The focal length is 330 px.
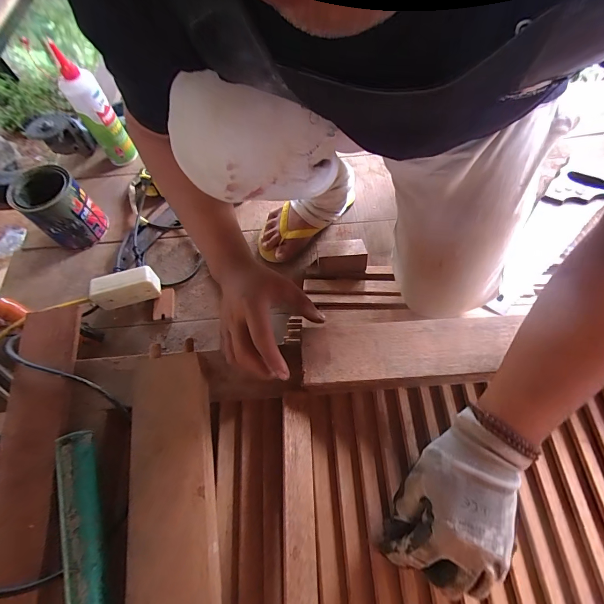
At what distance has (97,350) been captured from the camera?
58.1 centimetres

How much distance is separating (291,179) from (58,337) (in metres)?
0.34

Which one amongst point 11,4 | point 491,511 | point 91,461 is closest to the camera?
point 491,511

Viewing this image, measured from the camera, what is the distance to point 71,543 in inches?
11.28

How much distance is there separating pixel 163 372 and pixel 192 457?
94 mm

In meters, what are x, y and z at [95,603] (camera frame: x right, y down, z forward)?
(-0.175, 0.255, 0.276)

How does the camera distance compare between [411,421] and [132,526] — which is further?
[411,421]

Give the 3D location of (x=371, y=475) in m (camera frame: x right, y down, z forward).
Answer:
(0.072, 0.182, 0.341)

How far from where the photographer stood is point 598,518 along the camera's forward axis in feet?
1.05

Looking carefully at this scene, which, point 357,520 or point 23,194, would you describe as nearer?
point 357,520

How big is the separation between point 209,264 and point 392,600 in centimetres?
39.1

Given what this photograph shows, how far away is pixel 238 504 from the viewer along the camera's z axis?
1.114ft

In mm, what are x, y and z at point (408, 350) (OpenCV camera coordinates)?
(113, 52, 346)

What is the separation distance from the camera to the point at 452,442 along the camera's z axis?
0.939 feet

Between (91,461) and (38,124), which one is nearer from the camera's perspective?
(91,461)

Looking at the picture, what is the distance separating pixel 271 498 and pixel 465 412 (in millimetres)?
212

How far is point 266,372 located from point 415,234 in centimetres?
28.0

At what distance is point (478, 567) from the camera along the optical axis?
24.9cm

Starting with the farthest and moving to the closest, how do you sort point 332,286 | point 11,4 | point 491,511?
point 11,4, point 332,286, point 491,511

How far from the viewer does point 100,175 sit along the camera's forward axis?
29.99 inches

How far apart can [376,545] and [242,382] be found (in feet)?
0.69

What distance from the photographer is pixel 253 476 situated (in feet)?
1.13

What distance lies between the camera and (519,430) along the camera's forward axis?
0.26m
